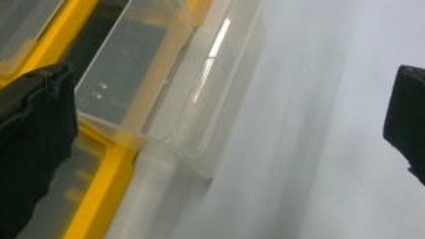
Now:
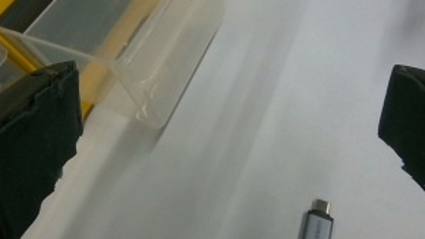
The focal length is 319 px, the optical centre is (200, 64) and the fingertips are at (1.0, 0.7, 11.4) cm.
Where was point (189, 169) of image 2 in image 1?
[247, 215]
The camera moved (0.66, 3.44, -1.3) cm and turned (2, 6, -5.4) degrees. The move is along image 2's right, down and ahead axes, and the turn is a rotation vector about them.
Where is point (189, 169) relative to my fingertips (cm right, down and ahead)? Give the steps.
In image 1: (247, 215)
Lens distortion: small
With the camera's turn undone = (247, 215) rotated by (-2, -6, 5.4) degrees = (199, 230)
Shift in y = 230 - 169 = 61 px
Pixels from centre = 230 - 64 = 166 px
Depth = (focal length * move down - pixels from centre * move ahead) / shift = (319 * 3.44 - 166 * (-1.3)) / 61 = (1097.36 - (-215.8)) / 61 = 1313.16 / 61 = 21.5 cm
Right of the camera = (x - centre x) * depth / focal length = (189 - 200) * 21.5 / 319 = -0.7 cm
Down from the camera = (y - centre y) * depth / focal length = (169 - 64) * 21.5 / 319 = 7.1 cm
Offset = (right, down, depth) - fingertips = (-0.7, 7.1, 21.5) - (1.0, 0.7, 11.4) = (-1.7, 6.4, 10.1) cm
Would the fingertips close on that exact spot? no
